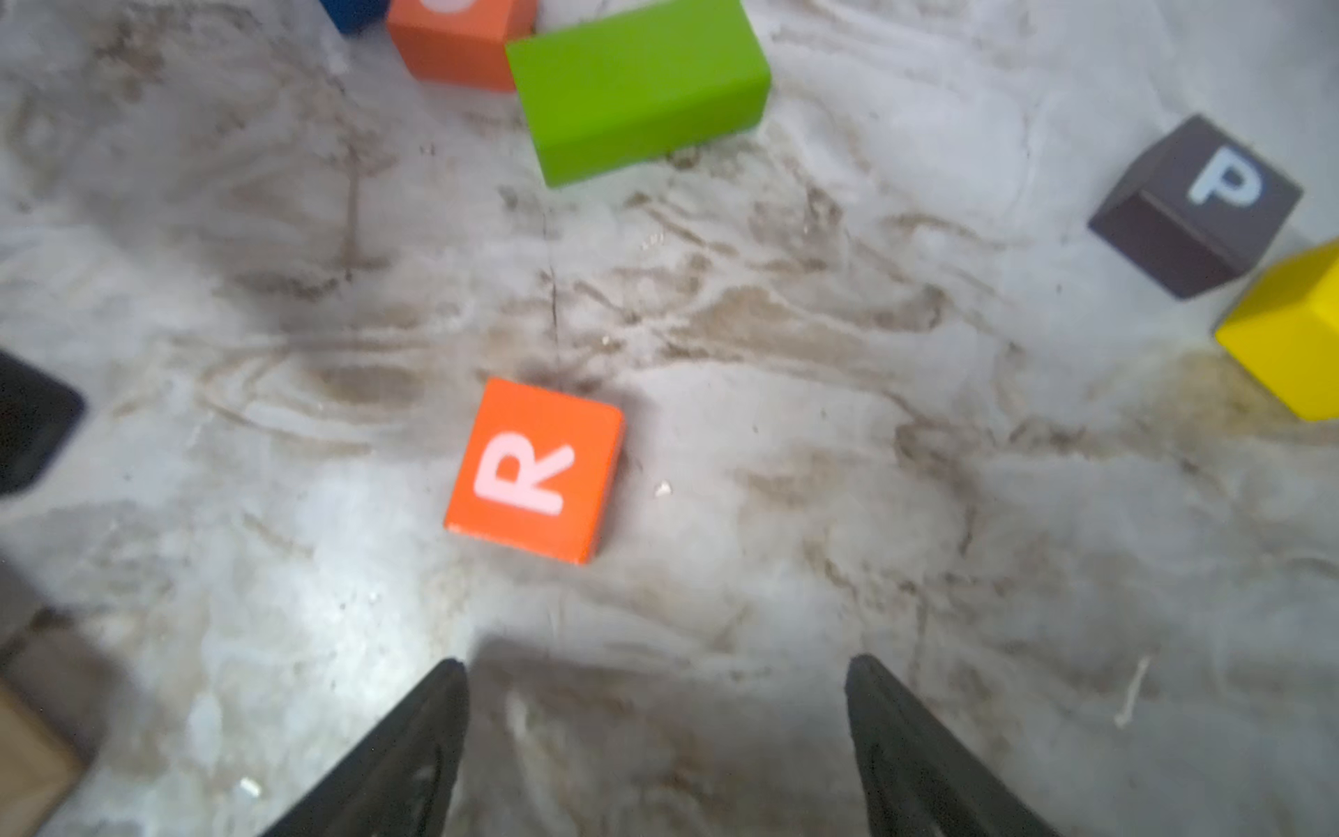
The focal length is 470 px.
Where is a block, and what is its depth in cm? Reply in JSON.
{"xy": [653, 79], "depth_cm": 11.2}
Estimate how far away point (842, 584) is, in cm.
10.5
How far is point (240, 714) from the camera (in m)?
0.096
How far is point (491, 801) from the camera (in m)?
0.095
